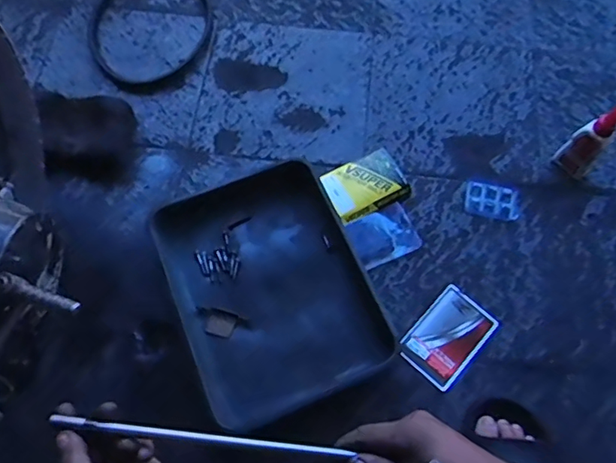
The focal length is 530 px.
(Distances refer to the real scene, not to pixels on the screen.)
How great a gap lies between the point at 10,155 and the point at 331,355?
51.2 cm

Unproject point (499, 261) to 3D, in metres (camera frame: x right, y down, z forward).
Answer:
(0.294, 0.047, 0.814)

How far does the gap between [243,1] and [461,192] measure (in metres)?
0.55

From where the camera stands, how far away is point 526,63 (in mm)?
957

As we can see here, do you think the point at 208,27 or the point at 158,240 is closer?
the point at 158,240

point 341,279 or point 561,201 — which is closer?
point 341,279

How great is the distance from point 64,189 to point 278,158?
1.130 ft

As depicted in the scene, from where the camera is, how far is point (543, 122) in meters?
0.91

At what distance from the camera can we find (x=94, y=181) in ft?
2.78

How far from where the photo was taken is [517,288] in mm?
800

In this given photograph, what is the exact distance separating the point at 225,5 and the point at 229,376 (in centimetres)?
68.4

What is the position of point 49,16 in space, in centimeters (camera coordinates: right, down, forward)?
(-48.7, -40.6, 100.2)

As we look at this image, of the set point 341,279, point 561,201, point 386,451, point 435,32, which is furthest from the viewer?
point 435,32

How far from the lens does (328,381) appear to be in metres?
0.72

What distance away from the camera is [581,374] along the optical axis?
0.75 m

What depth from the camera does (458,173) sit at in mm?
869

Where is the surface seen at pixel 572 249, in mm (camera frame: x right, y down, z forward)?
(409, 27, 823)

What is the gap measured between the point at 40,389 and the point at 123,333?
0.13 meters

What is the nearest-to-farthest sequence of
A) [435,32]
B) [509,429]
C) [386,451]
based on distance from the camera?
[386,451] < [509,429] < [435,32]

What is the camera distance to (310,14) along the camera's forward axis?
1.00 m

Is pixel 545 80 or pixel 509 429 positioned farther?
pixel 545 80

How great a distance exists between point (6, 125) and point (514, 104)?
78.9cm

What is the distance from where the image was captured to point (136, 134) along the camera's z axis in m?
0.89
